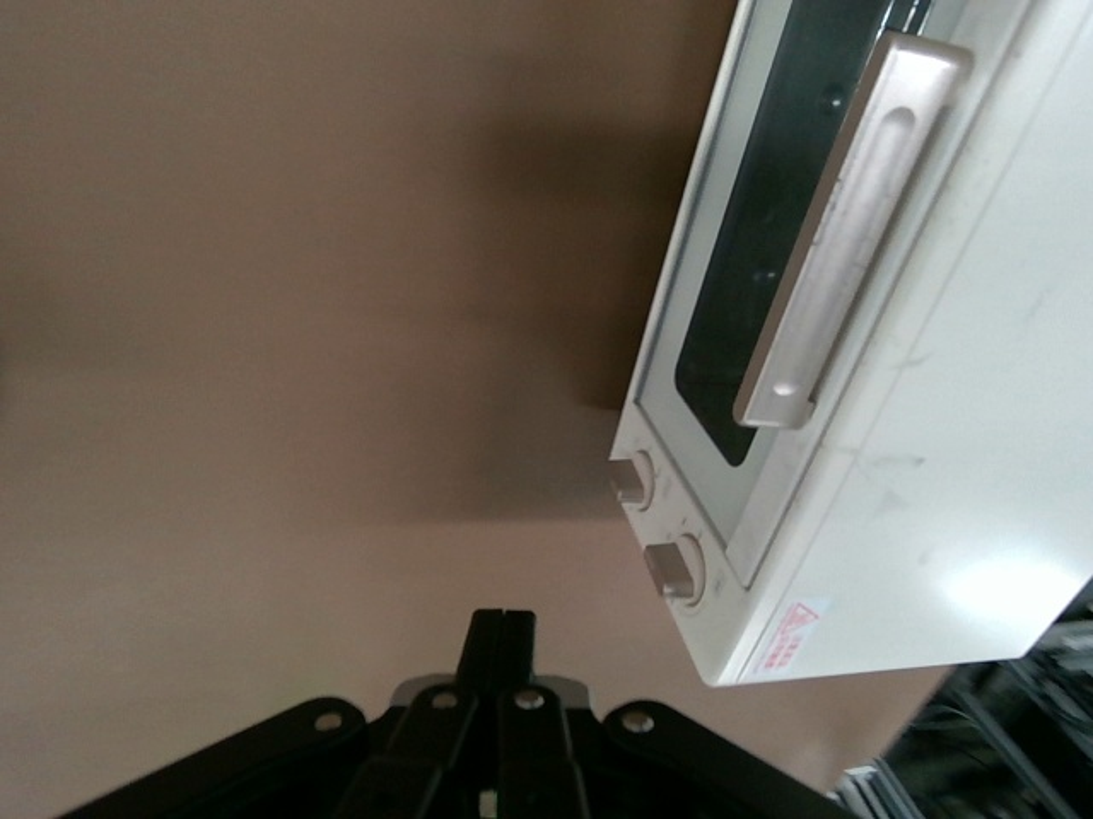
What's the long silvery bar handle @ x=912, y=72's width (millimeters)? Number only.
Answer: 25
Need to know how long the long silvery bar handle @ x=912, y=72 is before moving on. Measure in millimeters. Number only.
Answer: 132
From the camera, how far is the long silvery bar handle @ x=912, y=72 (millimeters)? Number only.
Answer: 188
